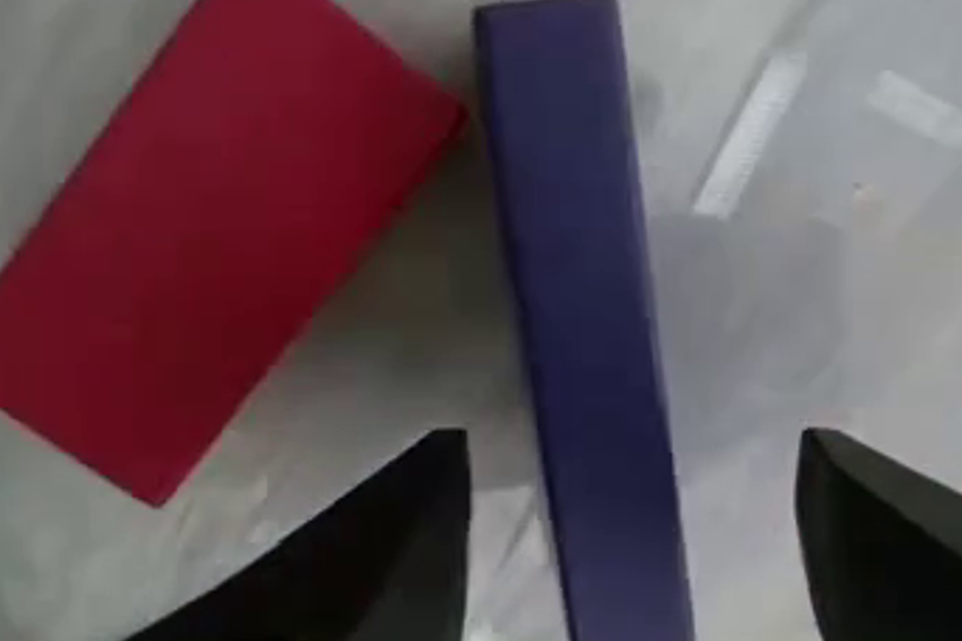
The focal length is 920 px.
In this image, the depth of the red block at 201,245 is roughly 10.3 centimeters.
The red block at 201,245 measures 2.9 centimeters across.
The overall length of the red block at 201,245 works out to 5.9 centimeters.
